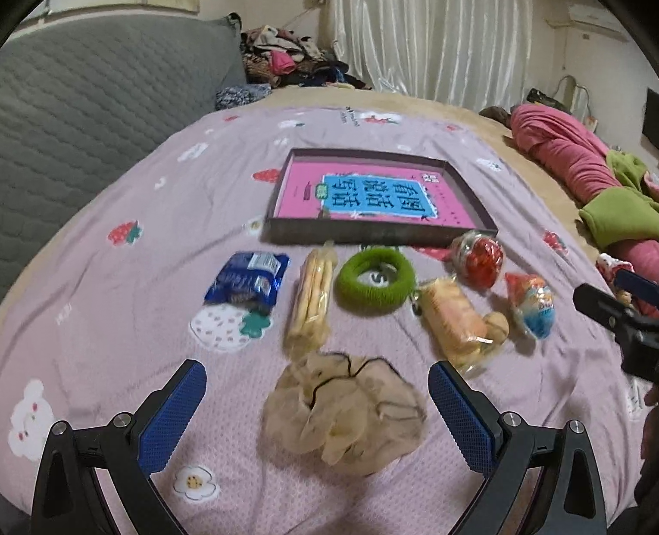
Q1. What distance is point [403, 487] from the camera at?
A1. Roughly 13cm

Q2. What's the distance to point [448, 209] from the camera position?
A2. Roughly 39cm

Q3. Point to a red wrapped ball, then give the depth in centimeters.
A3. [479, 264], 25cm

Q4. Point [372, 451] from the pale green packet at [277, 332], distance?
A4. Pale green packet not found

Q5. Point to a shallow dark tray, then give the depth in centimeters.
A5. [380, 236], 32cm

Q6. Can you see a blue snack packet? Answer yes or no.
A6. Yes

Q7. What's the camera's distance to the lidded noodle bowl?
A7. Lidded noodle bowl not visible

